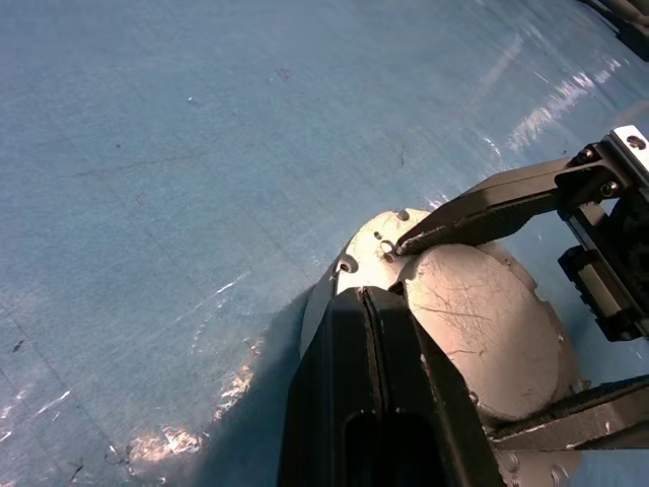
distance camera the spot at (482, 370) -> 11.1 centimetres
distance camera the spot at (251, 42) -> 23.3 centimetres
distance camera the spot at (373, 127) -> 23.9 centimetres
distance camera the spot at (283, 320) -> 14.5 centimetres
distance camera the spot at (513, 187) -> 13.3 centimetres
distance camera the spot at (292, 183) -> 18.5 centimetres
